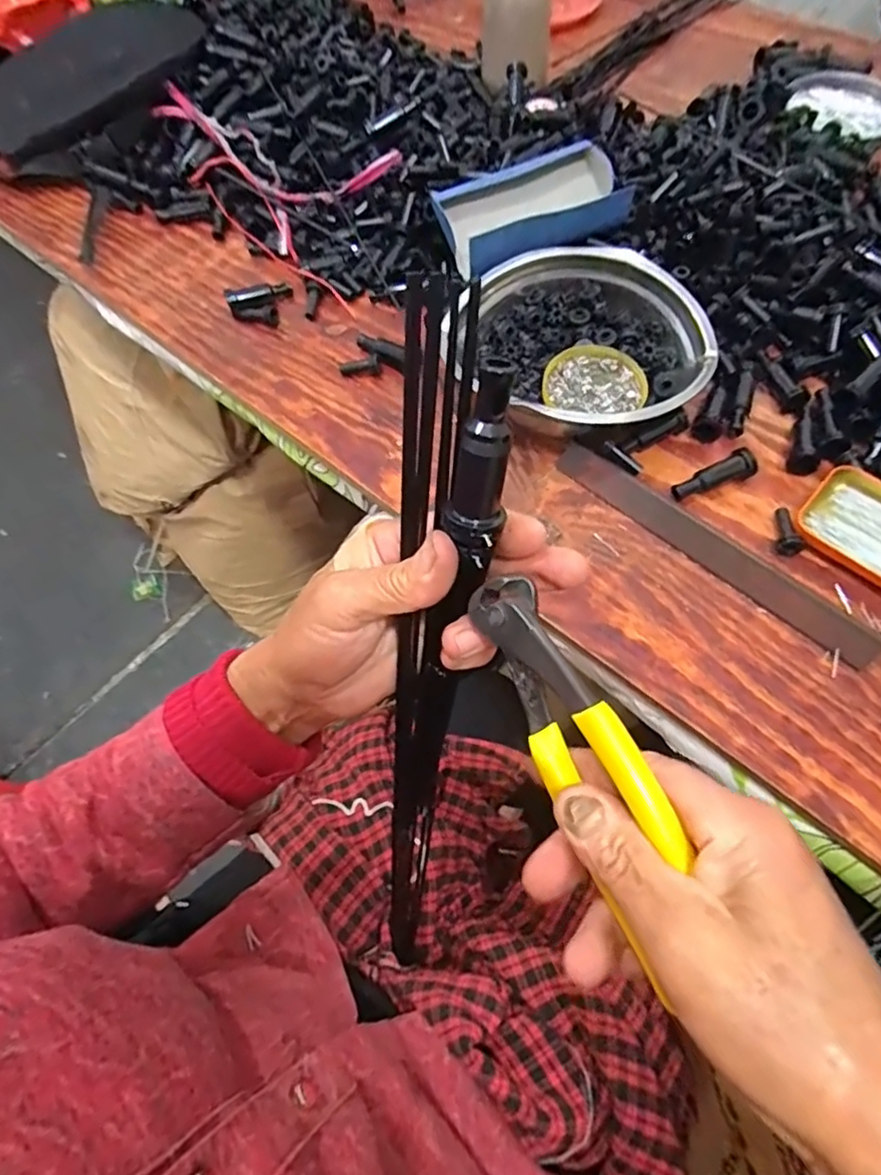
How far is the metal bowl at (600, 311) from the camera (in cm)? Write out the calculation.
Opposite edges: (479, 343), (717, 343)
Actual size ≈ 20.3 cm
Size in the image = 717 - 479 = 238 px
Focal length ≈ 620 px
Distance = focal length · actual size / size in the image = 620 · 20.3 / 238 = 52.9 cm
